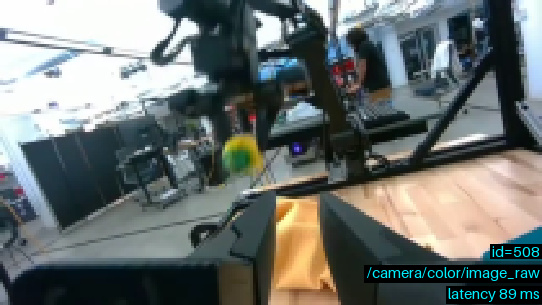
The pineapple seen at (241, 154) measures 0.052 m across.
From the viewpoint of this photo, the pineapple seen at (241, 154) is 0.344 m away.
